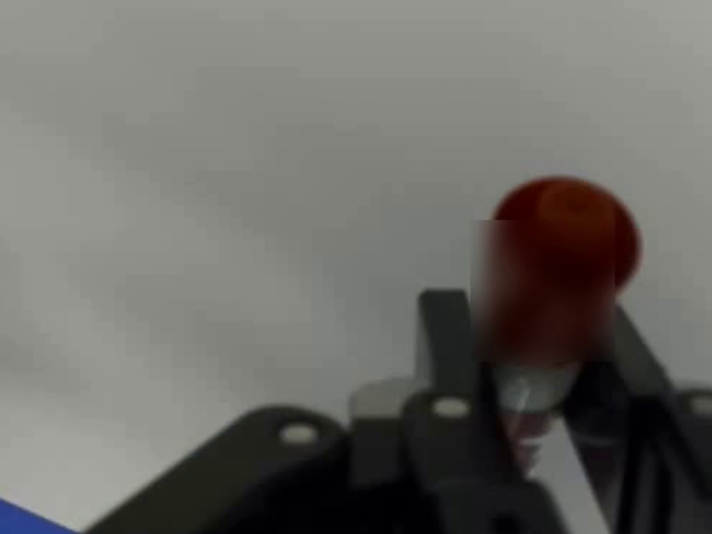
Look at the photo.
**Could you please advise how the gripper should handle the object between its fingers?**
Keep a steady, gentle grip on its sides so that it doesn't slip or get crushed.

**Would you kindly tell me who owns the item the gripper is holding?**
Sorry, the photo can't tell me that.

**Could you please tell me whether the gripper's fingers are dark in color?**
Yes, the gripper's fingers are dark.

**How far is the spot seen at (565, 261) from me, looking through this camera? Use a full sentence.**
From where the picture was taken, the spot seen at (565, 261) is about 13.6 cm away.

